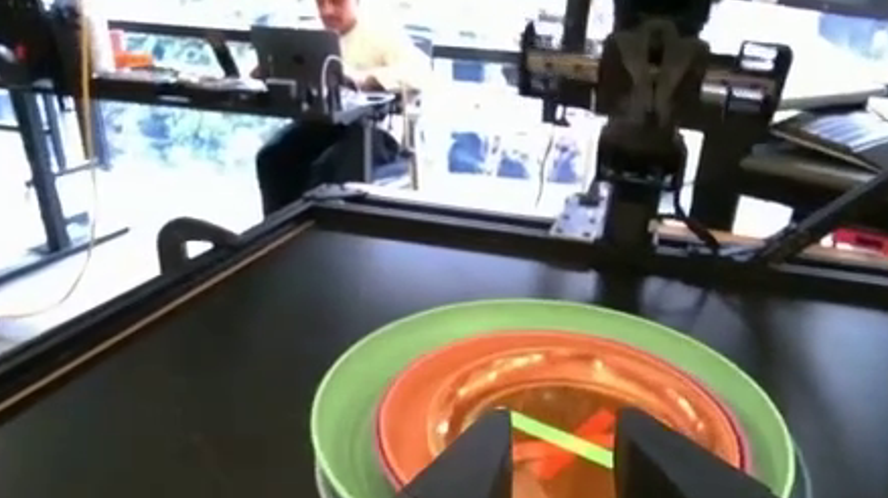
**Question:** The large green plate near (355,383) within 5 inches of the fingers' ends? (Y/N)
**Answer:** N

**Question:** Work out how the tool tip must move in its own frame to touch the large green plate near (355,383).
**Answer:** left by 3.5 inches; down by 4.0 inches; forward by 9.2 inches

